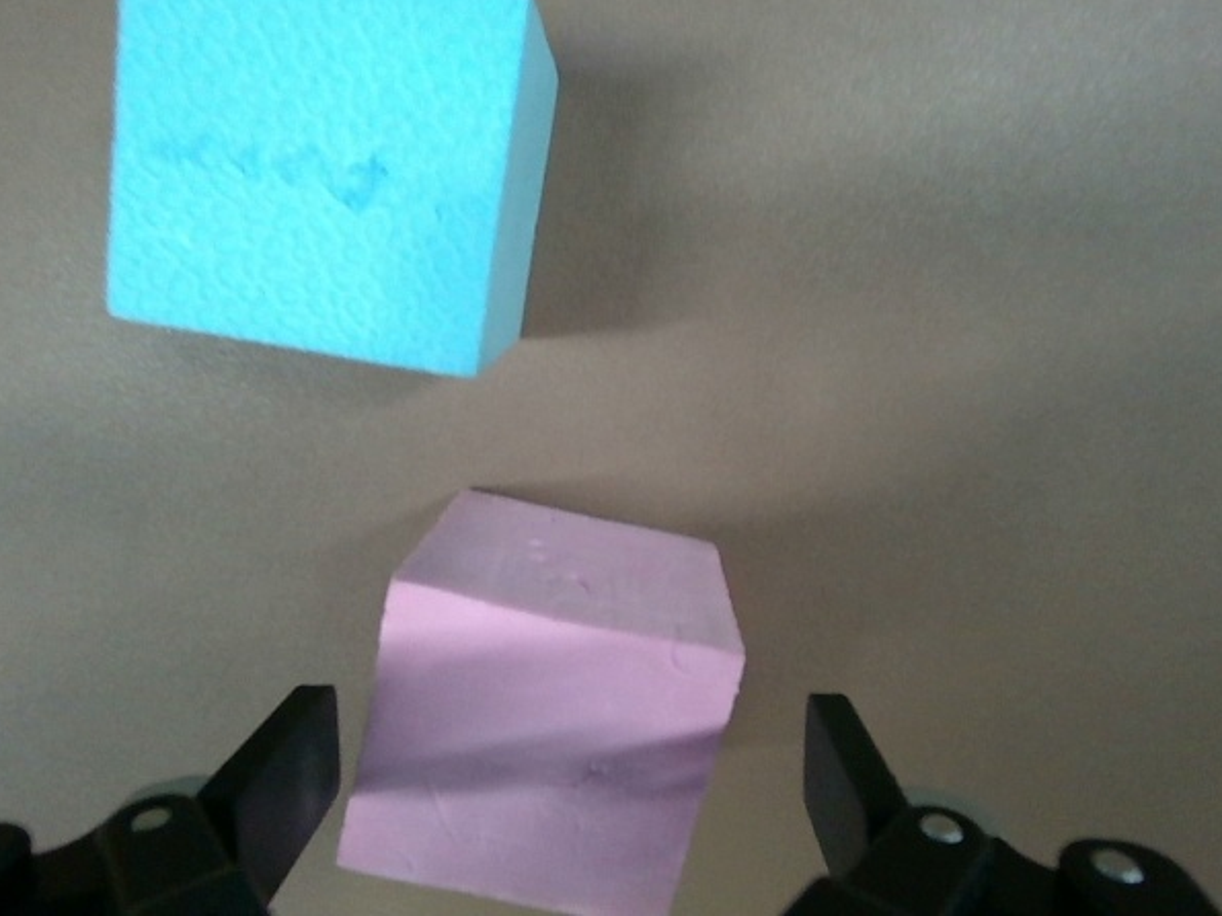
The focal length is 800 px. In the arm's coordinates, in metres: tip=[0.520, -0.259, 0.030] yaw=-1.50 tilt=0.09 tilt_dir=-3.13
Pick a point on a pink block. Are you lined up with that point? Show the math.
Pink block: at (543, 721)
Where the gripper would land: (572, 733)
Offset right in the image ≈ -0.003 m
Offset up in the image ≈ 0.015 m
Image right, in the arm's axes = (cos(yaw), sin(yaw)) = (cos(-1.50), sin(-1.50)) = (0.071, -0.997)
Image up, in the arm's axes = (-sin(yaw), cos(yaw)) = (0.997, 0.071)
Move = offset right * image right + offset up * image up = -0.003 * (0.071, -0.997) + 0.015 * (0.997, 0.071) = (0.015, 0.004) m
Target = tip + move = (0.520, -0.259) + (0.015, 0.004) = (0.535, -0.255) m
Length of the move = sqrt(0.015^2 + 0.004^2) = 0.016 m
Lined up (within 0.02 m)? 0.016 < 0.02, so yes
